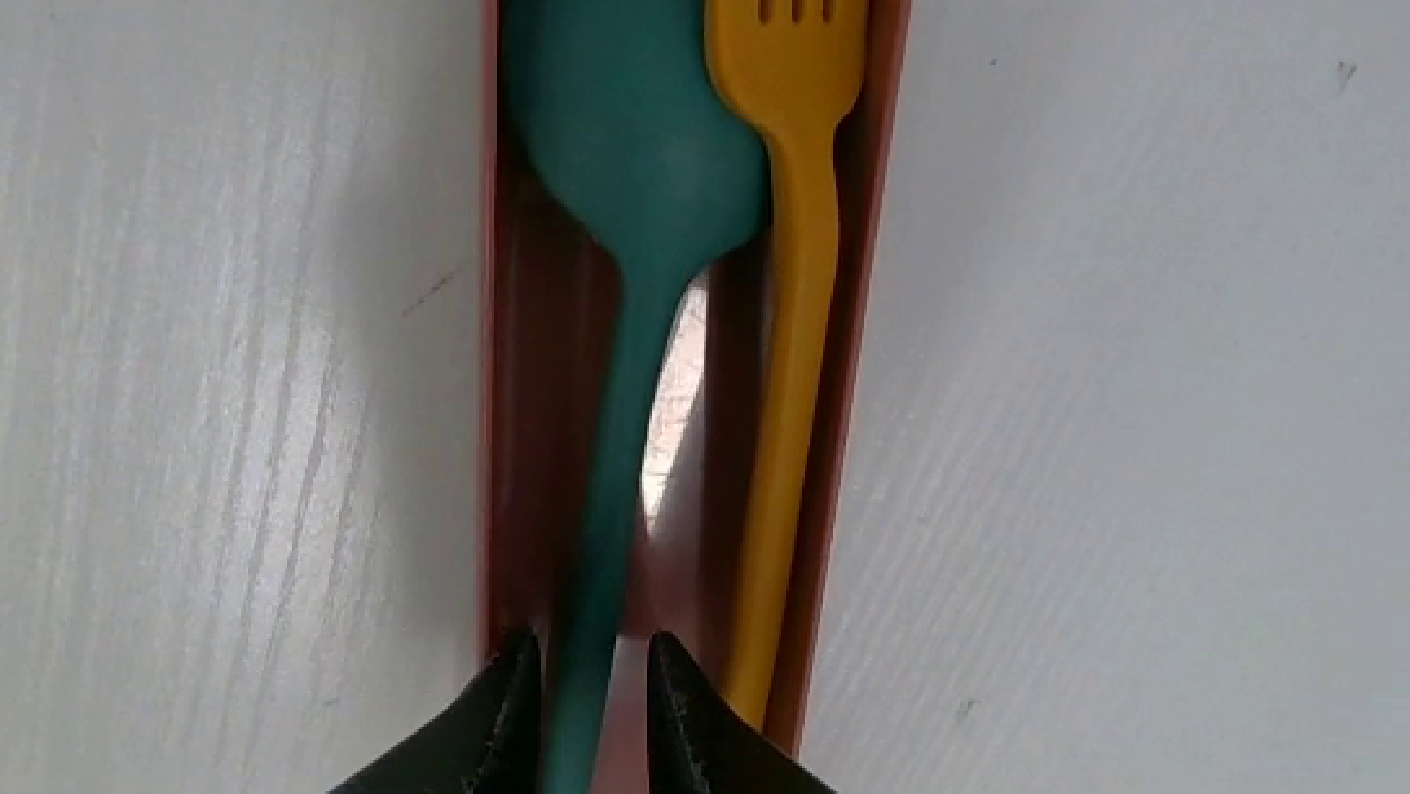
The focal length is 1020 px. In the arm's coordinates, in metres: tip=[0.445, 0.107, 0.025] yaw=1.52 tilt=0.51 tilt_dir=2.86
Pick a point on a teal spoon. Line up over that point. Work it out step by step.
Teal spoon: pixel (629, 112)
Spot straight below the gripper: (590, 648)
Gap right in the picture ≈ 0.004 m
Gap up in the picture ≈ 0.073 m
Picture right, in the arm's axes = (cos(yaw), sin(yaw)) = (cos(1.52), sin(1.52)) = (0.051, 0.999)
Picture up, in the arm's axes = (-sin(yaw), cos(yaw)) = (-0.999, 0.051)
Move = gap right × picture right + gap up × picture up = 0.004 × (0.051, 0.999) + 0.073 × (-0.999, 0.051) = (-0.073, 0.008) m
New position = tip + move = (0.445, 0.107) + (-0.073, 0.008) = (0.372, 0.115) m
Length of the move = √((-0.073)² + 0.008²) = 0.073 m
Lined up before moving (within 0.02 m)? 0.073 ≥ 0.02, so no
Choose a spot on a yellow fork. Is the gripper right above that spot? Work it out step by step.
Yellow fork: pixel (792, 63)
Spot straight below the gripper: (590, 648)
Gap right in the picture ≈ 0.022 m
Gap up in the picture ≈ 0.078 m
Picture right, in the arm's axes = (cos(yaw), sin(yaw)) = (cos(1.52), sin(1.52)) = (0.051, 0.999)
Picture up, in the arm's axes = (-sin(yaw), cos(yaw)) = (-0.999, 0.051)
Move = gap right × picture right + gap up × picture up = 0.022 × (0.051, 0.999) + 0.078 × (-0.999, 0.051) = (-0.077, 0.026) m
New position = tip + move = (0.445, 0.107) + (-0.077, 0.026) = (0.368, 0.133) m
Length of the move = √((-0.077)² + 0.026²) = 0.081 m
Lined up (within 0.02 m)? 0.081 ≥ 0.02, so no
